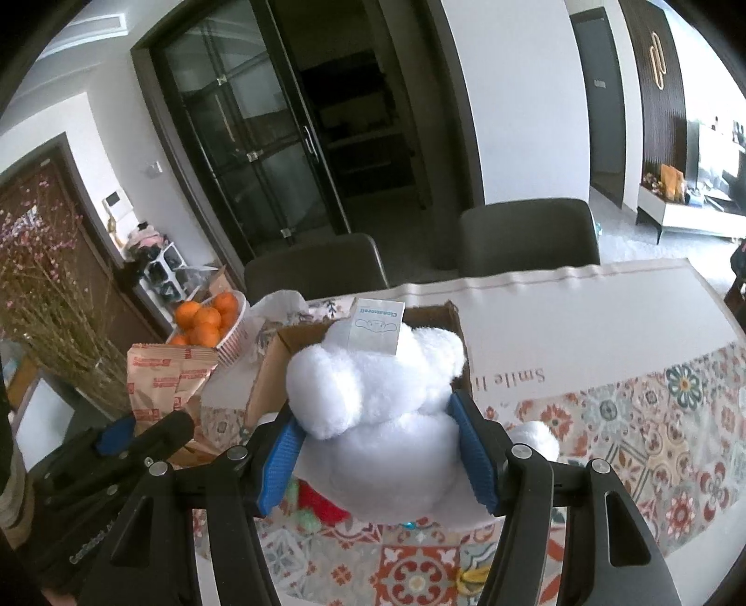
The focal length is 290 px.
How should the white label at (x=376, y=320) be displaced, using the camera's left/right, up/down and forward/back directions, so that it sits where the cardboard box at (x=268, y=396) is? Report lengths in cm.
left by 13.1 / down by 9.1 / forward by 21.6
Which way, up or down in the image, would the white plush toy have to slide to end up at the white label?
up
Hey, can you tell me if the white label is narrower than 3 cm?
Yes
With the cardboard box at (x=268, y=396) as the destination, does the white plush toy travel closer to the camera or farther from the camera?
farther
